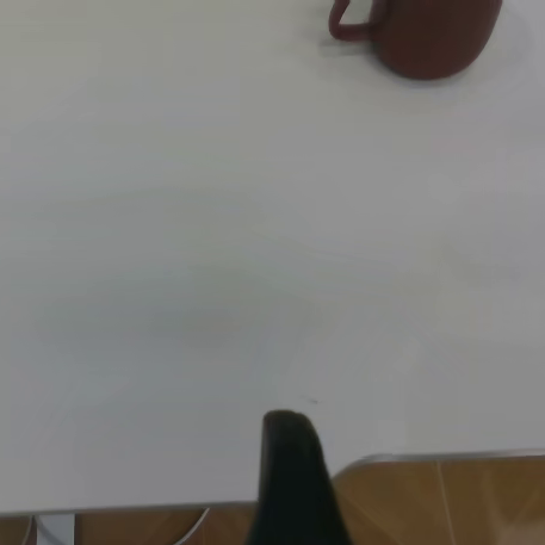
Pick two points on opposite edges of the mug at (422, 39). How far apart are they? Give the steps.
Actual size ≈ 11.1 cm
Opposite edges: (339, 39), (488, 39)
Apparent size = 488 - 339 = 149 px
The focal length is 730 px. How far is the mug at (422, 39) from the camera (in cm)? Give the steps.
Distance from the camera = focal length · actual size / apparent size = 730 · 11.1 / 149 = 54.4 cm
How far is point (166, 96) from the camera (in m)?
0.585
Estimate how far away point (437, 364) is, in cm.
48.8
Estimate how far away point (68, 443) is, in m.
0.475
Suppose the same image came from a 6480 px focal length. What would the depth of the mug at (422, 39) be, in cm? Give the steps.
Distance from the camera = focal length · actual size / apparent size = 6480 · 11.1 / 149 = 482.7 cm
